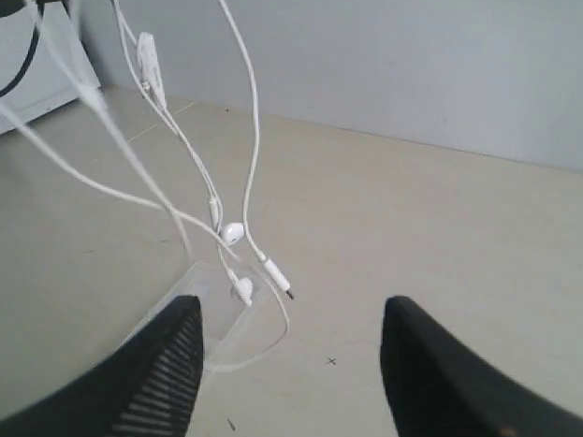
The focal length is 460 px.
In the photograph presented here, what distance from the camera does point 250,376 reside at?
0.45 meters

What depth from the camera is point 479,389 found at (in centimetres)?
7.7

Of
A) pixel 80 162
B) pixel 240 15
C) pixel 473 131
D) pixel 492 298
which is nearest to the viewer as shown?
pixel 492 298

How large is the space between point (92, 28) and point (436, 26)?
96.4cm

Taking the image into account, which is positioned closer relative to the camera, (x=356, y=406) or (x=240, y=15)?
(x=356, y=406)

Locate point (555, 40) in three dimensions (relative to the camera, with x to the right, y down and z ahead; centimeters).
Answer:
(28.8, -19.4, 50.2)

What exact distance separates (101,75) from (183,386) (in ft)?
4.54

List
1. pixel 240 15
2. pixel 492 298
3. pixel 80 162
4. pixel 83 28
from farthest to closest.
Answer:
1. pixel 83 28
2. pixel 80 162
3. pixel 240 15
4. pixel 492 298

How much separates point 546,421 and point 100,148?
39.64 inches

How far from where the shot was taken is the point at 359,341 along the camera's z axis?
1.503ft

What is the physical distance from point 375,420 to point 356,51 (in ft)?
1.69

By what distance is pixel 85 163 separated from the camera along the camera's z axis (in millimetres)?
917

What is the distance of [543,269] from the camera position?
1.569ft

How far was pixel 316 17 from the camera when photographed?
0.70 m

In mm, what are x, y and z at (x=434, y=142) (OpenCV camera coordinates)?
(216, -114, 695)

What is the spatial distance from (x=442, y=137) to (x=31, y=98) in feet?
3.35

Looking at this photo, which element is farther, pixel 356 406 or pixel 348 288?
pixel 348 288

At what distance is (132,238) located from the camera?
0.68m

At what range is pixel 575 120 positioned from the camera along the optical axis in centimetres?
54.1

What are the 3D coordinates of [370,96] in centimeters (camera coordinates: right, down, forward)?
(12.4, -19.3, 72.4)

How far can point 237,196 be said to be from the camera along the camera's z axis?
71.0 cm

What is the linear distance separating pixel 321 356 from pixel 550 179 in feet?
1.22

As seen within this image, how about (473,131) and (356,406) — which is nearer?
(356,406)
